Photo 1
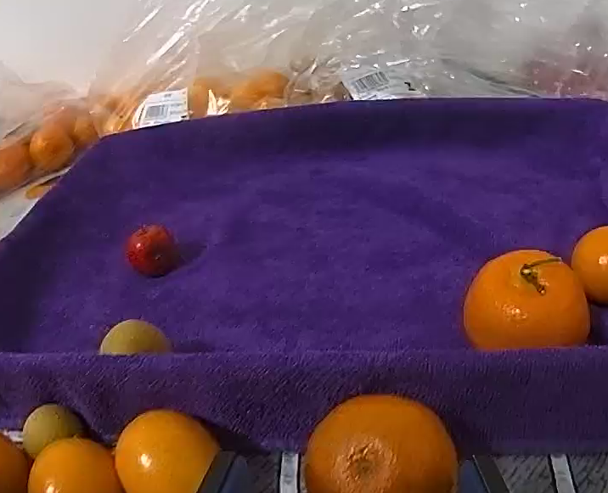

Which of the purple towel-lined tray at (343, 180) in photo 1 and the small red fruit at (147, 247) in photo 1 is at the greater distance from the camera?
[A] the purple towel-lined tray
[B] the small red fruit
A
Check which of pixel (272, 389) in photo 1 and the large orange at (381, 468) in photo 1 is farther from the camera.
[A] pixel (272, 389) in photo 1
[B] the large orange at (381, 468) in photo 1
A
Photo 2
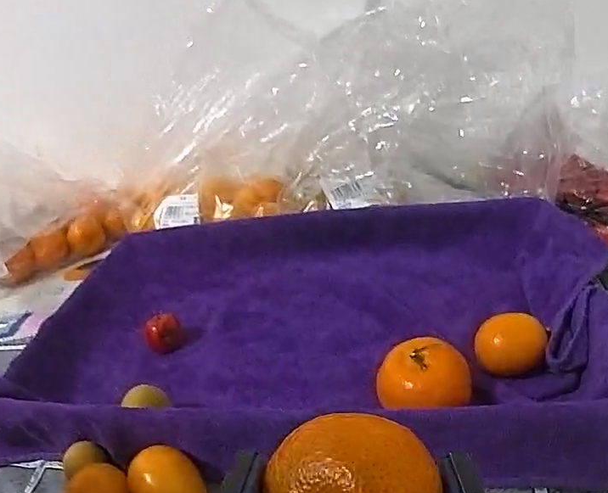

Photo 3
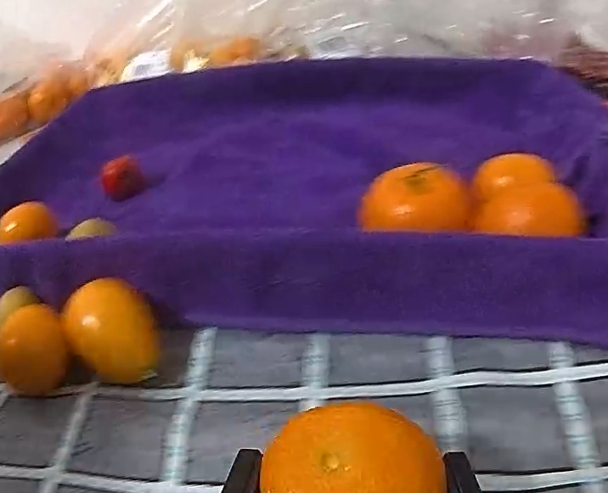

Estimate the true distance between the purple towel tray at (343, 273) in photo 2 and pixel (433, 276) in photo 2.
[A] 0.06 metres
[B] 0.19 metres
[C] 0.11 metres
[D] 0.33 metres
A
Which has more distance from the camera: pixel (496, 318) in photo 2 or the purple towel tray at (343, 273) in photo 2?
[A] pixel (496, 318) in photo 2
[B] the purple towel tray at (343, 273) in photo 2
B
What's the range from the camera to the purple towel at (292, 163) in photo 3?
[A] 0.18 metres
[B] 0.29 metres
B
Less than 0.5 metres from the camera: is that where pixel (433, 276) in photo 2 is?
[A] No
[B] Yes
B
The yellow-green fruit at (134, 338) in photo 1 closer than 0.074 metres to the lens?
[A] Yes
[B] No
B
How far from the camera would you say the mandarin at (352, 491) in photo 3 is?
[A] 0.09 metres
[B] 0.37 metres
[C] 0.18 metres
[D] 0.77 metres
A
